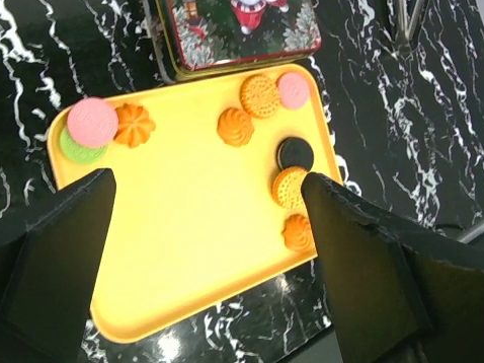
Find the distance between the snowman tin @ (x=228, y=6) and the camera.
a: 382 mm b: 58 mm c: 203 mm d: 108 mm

a

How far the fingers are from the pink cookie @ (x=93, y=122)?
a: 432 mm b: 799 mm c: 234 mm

c

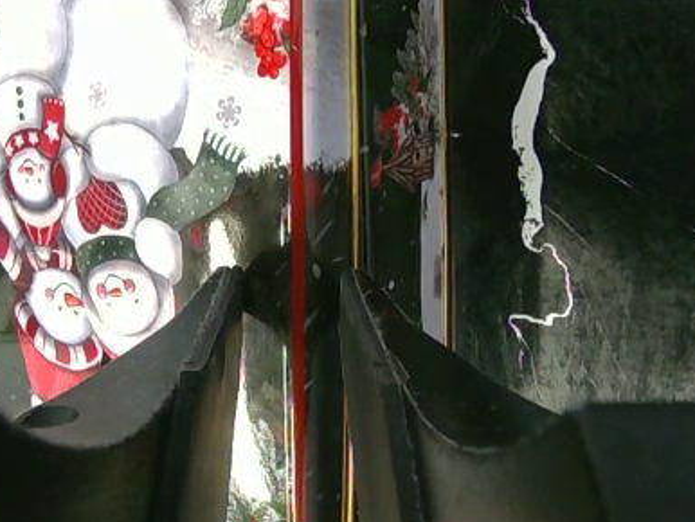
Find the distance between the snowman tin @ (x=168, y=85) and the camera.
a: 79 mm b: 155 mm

b

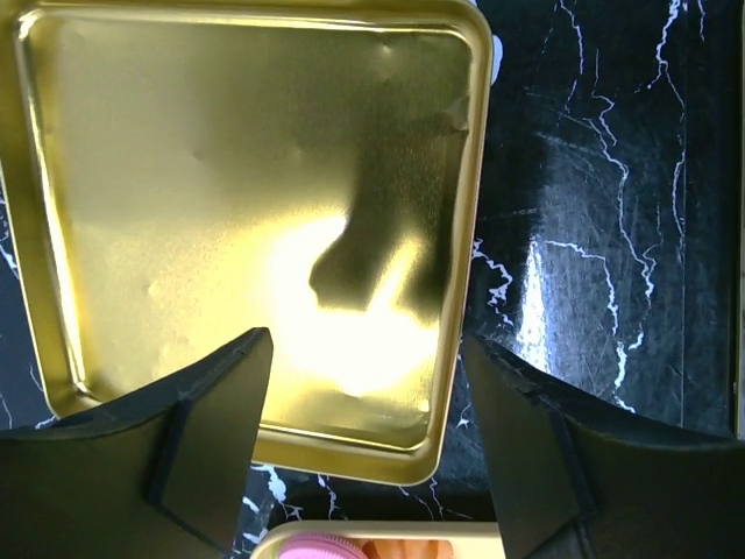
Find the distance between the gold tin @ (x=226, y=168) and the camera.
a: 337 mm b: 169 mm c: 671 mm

b

